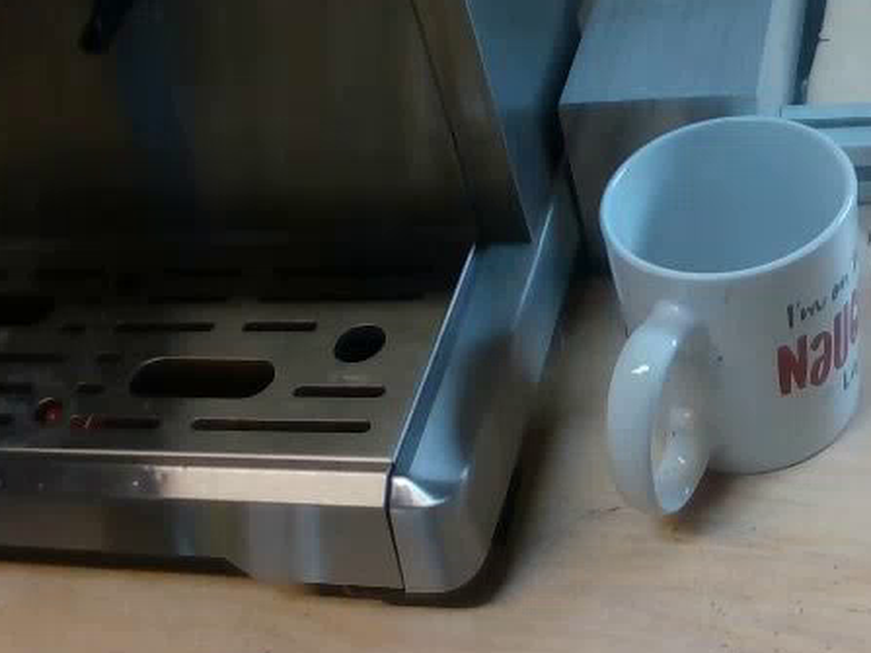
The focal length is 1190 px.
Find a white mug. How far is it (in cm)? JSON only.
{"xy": [731, 215], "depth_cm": 42.2}
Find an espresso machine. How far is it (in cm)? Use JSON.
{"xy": [264, 223], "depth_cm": 47.1}
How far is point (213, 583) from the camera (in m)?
0.439
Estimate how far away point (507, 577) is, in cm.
41.5
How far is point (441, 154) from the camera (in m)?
0.430
